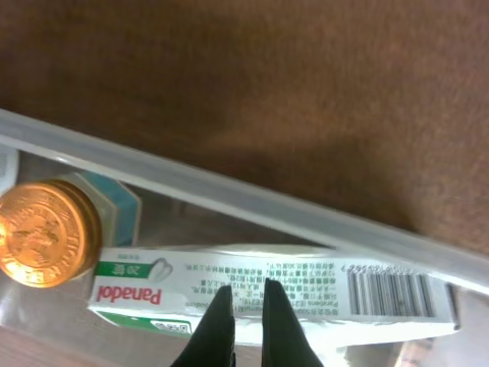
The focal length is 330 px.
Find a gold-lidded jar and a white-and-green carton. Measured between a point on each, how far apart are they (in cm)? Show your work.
Gold-lidded jar: at (45, 236), depth ≈ 11.7 cm
White-and-green carton: at (364, 301), depth ≈ 10.9 cm
Difference in the image plane ≈ 11.2 cm
Depth difference = 11.7 − 10.9 = 0.8 cm
Total distance = √(difference in the image plane² + depth difference²) = √(11.2² + 0.8²) = 11.2 cm
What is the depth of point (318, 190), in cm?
16.2
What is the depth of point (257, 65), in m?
0.161
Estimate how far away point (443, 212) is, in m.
0.157
